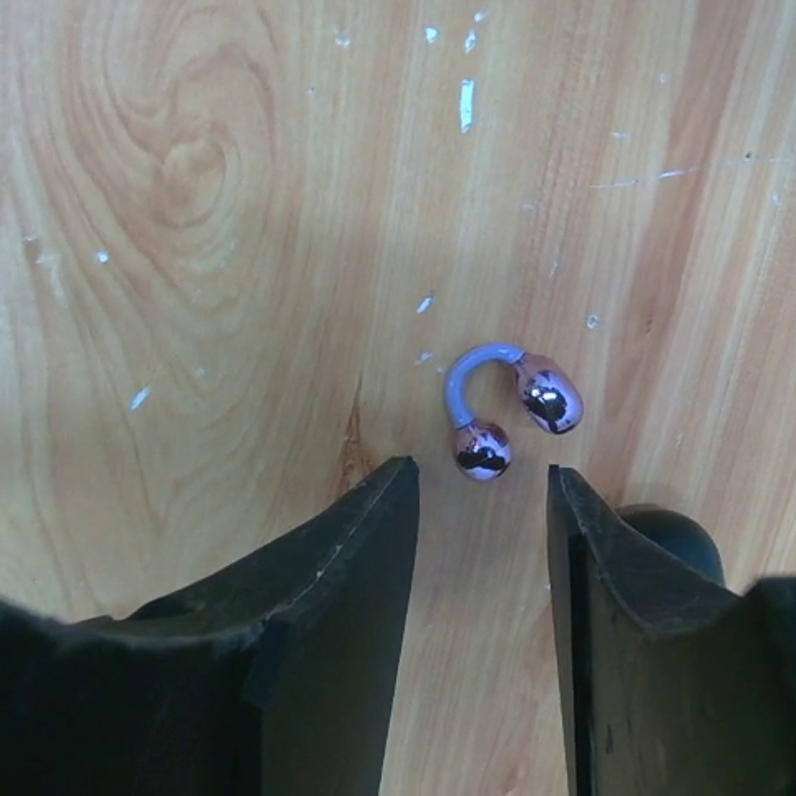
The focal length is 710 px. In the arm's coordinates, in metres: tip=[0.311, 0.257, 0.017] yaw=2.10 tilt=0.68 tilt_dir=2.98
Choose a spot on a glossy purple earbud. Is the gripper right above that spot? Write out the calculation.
Glossy purple earbud: at (549, 397)
Going straight down, the gripper lands at: (465, 468)
Gap right in the picture ≈ 0.015 m
Gap up in the picture ≈ 0.018 m
Picture right, in the arm's axes = (cos(yaw), sin(yaw)) = (cos(2.10), sin(2.10)) = (-0.505, 0.863)
Picture up, in the arm's axes = (-sin(yaw), cos(yaw)) = (-0.863, -0.505)
Move = gap right × picture right + gap up × picture up = 0.015 × (-0.505, 0.863) + 0.018 × (-0.863, -0.505) = (-0.023, 0.004) m
Target = tip + move = (0.311, 0.257) + (-0.023, 0.004) = (0.288, 0.261) m
Distance to move = √((-0.023)² + 0.004²) = 0.023 m
Lined up (within 0.02 m)? 0.023 ≥ 0.02, so no
